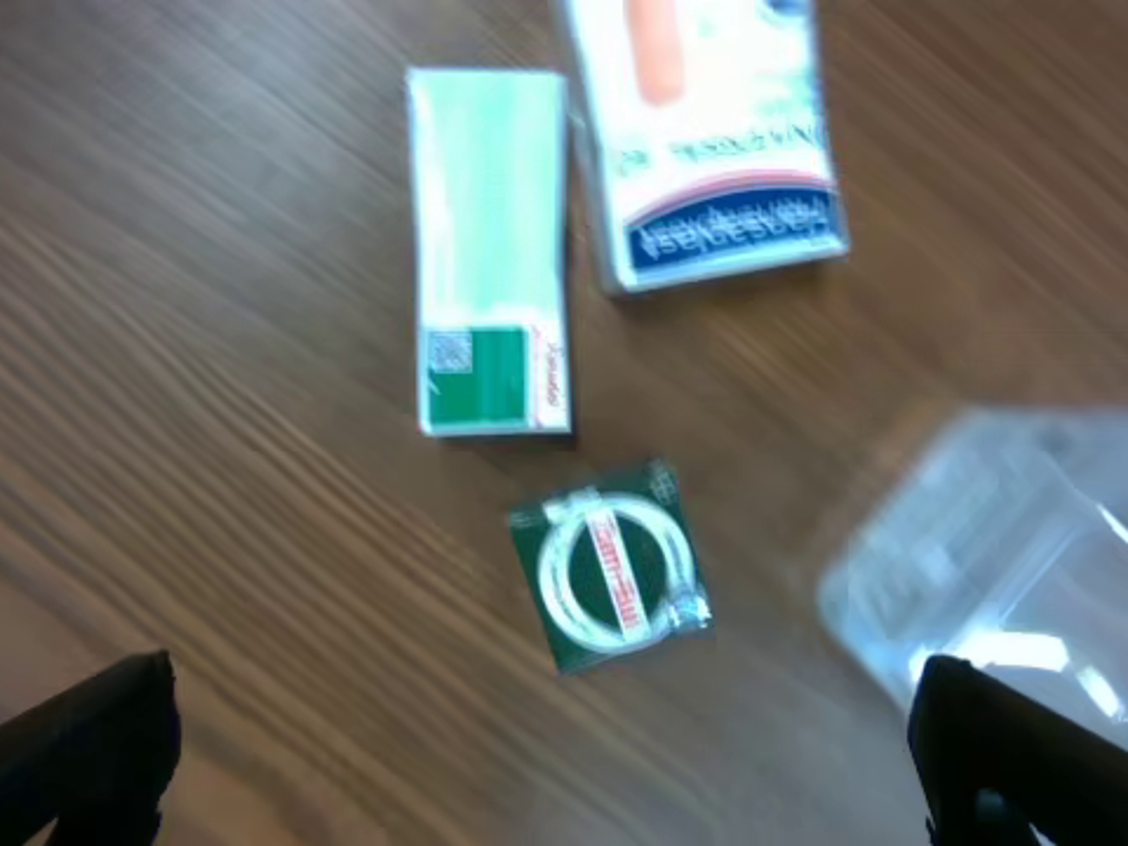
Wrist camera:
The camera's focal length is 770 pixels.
### Would you mind estimating how wide the green-and-white box seen at (487, 113) is?
It's about 0.048 m across.

### The small dark green Zam-Buk box seen at (602, 536) width?
My estimate is 0.058 m.

